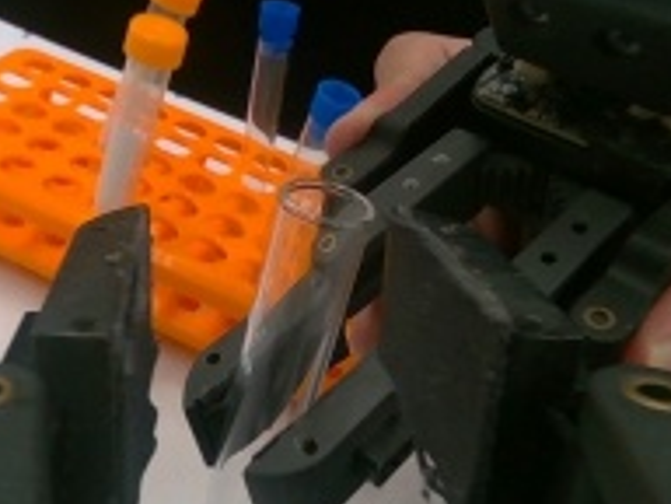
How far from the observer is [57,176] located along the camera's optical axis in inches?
12.20

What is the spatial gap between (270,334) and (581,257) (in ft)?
0.203

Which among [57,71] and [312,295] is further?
[57,71]

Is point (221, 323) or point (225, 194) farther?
point (225, 194)

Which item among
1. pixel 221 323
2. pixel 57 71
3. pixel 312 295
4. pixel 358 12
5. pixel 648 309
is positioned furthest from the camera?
pixel 358 12

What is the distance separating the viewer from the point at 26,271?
1.063 ft

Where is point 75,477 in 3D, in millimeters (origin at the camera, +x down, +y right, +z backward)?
(24, -28, -77)

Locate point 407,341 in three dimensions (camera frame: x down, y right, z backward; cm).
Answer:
(1.1, 0.8, -9.9)

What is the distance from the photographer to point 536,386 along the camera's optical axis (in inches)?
3.08

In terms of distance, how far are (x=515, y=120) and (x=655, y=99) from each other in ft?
0.088

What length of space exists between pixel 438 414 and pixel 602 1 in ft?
0.318

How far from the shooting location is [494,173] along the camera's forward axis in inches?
7.24

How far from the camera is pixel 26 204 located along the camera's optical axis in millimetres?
293

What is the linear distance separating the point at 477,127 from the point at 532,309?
109 mm

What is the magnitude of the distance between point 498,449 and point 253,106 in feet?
0.896

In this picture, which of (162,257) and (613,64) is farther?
(162,257)

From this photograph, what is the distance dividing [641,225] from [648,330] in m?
0.020

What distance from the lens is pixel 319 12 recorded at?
3.378 feet

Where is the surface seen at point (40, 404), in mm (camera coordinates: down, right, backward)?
(15, -28, -69)

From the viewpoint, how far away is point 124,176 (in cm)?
28.6

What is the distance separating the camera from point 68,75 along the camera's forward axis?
1.265 ft

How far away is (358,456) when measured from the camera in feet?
0.447

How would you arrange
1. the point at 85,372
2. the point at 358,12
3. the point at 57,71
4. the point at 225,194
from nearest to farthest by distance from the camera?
the point at 85,372 < the point at 225,194 < the point at 57,71 < the point at 358,12
